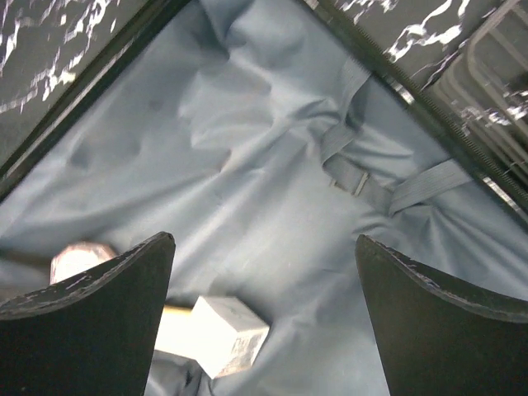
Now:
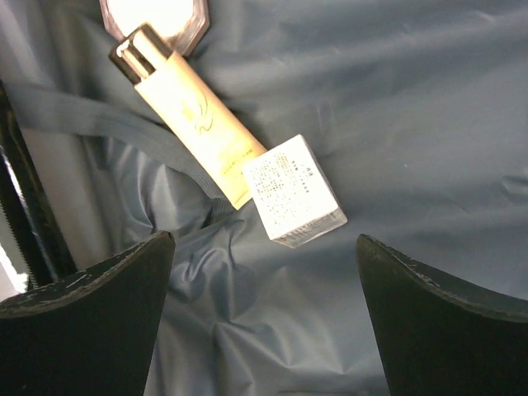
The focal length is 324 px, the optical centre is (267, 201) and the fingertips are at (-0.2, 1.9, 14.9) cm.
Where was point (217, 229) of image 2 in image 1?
[198, 384]
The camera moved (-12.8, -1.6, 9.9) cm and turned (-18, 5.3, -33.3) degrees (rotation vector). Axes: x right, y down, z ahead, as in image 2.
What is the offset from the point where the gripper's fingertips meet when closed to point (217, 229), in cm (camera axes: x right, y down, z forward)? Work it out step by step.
Match in image 1: (198, 384)
Lens distortion: small
Without the rotation = (198, 384) rotated by (18, -5.3, 33.3) degrees = (118, 206)
Parallax in x = 118 − 217 = -99 px
Pixels from centre = 118 − 267 = -149 px
Depth = (focal length × move right − pixels from centre × move ahead) / parallax = (324 × (-12.8) − (-149) × 9.9) / (-99) = (-4147.2 − (-1475.1)) / (-99) = -2672.1 / (-99) = 27.0 cm
Right of the camera = (x − centre x) × depth / focal length = (217 − 267) × 27.0 / 324 = -4.2 cm
Down from the camera = (y − centre y) × depth / focal length = (229 − 201) × 27.0 / 324 = 2.3 cm
Offset = (right, down, depth) − fingertips = (-4.2, 2.3, 27.0) − (-0.2, 1.9, 14.9) = (-4.0, 0.4, 12.1) cm
Between the fingers? no
